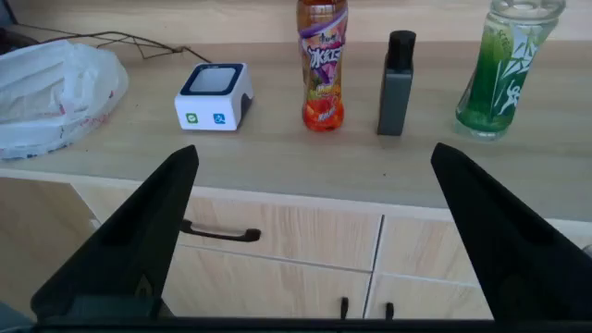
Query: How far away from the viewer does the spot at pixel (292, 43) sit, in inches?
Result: 29.9 inches.
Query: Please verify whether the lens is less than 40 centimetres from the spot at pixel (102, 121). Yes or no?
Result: No.
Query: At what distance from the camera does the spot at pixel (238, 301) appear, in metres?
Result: 0.675 metres.
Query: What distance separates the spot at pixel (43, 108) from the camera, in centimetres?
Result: 61.5 centimetres.
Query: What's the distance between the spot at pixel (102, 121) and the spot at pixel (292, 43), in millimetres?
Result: 466 millimetres.
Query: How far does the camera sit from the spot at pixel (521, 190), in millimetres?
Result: 366 millimetres.
